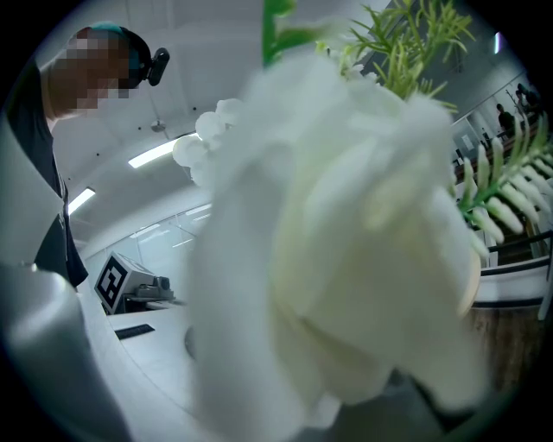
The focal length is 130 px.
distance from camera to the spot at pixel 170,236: 2.23m
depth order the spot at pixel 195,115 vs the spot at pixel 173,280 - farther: the spot at pixel 173,280
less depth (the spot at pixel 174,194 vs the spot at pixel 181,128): the spot at pixel 181,128
